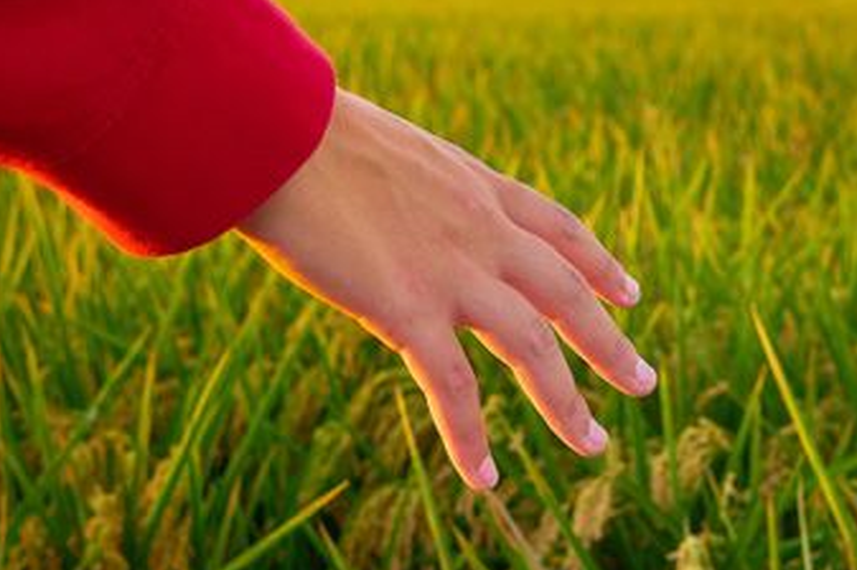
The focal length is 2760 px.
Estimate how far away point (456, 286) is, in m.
1.14
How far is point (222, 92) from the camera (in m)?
1.05
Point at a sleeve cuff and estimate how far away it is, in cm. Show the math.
Pixel: (199, 123)
Endpoints: (92, 222), (301, 31)
Size in the image = √((301 − 92)² + (222 − 31)²) = 283 px
True size ≈ 10.8 cm
Depth = focal length × true size ÷ size in the image = 2760 × 10.8 ÷ 283 = 105.3 cm
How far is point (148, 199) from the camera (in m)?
1.05
